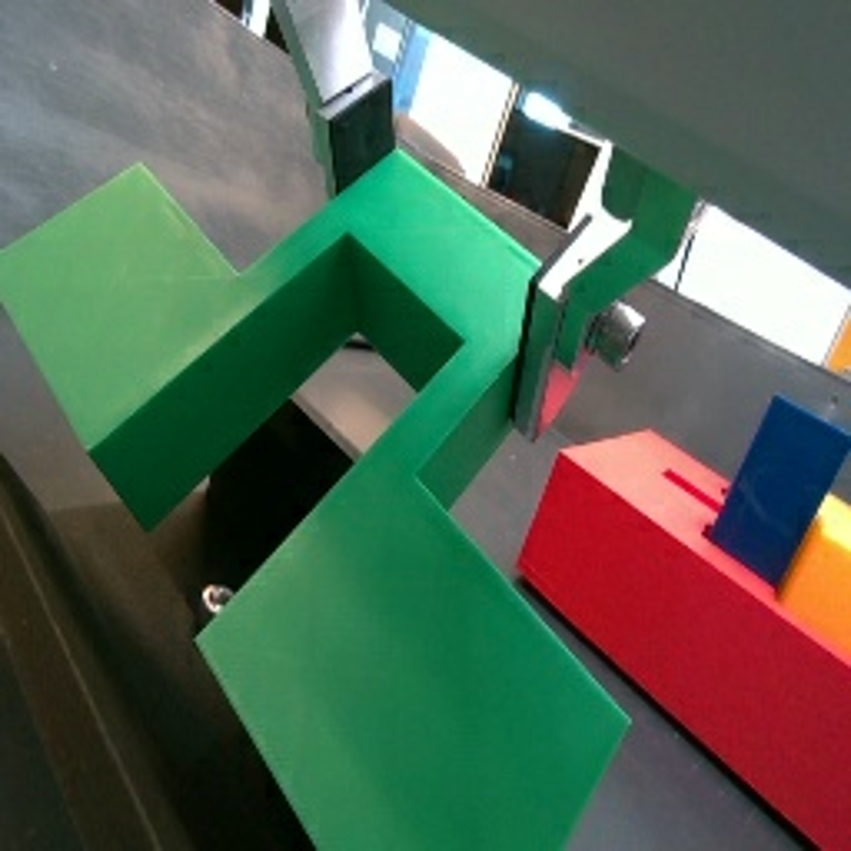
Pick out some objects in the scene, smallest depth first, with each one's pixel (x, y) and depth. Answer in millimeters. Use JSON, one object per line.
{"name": "yellow block", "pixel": [816, 586], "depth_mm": 199}
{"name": "blue block", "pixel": [792, 460], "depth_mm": 216}
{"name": "red box", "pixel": [616, 540], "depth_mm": 225}
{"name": "yellow block", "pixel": [839, 360], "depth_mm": 473}

